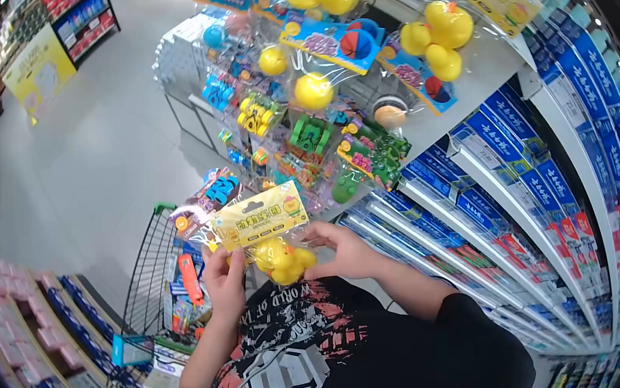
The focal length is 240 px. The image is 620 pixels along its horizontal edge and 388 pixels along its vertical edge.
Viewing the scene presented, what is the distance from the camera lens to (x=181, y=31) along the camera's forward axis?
1.973 ft

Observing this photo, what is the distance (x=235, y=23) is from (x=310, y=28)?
0.687ft

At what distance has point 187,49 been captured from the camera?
2.110ft

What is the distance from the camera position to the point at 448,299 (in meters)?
0.34

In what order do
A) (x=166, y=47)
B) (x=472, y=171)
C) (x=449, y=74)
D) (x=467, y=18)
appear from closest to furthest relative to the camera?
(x=467, y=18) < (x=449, y=74) < (x=472, y=171) < (x=166, y=47)

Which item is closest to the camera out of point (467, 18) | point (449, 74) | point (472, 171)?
point (467, 18)

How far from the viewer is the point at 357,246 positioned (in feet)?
1.16

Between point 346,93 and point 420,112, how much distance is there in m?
0.15

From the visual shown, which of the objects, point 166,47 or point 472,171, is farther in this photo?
point 166,47

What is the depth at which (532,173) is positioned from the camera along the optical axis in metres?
0.34

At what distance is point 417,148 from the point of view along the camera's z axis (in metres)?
0.43

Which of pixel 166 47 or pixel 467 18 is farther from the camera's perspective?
pixel 166 47

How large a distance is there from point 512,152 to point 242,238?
518 millimetres

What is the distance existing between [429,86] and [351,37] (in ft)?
0.42

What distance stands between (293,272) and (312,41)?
33.6cm

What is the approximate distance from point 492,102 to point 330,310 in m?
0.47

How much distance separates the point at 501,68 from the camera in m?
0.23

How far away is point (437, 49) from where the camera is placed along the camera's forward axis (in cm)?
21.1

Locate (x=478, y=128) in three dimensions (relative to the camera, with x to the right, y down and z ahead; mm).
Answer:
(319, -118, 354)

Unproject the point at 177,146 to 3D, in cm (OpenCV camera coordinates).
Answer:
(-99.2, -33.9, 155.7)

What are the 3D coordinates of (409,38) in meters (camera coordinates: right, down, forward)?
(0.121, -0.186, 0.224)

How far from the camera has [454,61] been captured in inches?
8.35

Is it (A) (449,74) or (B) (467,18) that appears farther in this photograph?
(A) (449,74)
